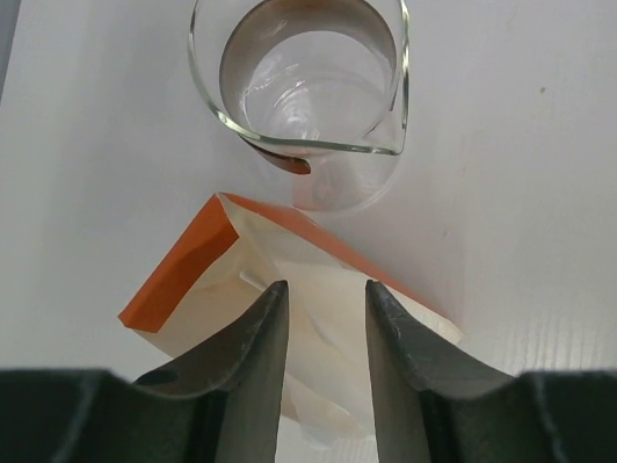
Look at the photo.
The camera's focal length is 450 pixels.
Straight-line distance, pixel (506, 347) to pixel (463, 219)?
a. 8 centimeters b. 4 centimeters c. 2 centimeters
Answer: a
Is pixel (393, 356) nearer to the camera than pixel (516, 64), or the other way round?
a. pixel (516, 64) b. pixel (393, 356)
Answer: b
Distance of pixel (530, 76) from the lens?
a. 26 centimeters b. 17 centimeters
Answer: a
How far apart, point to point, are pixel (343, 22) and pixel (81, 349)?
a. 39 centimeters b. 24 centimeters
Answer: b
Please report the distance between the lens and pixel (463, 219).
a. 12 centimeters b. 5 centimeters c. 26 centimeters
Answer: c
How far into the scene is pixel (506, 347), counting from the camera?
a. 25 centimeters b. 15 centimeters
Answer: a
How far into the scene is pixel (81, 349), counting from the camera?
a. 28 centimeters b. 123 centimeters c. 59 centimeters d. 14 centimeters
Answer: a
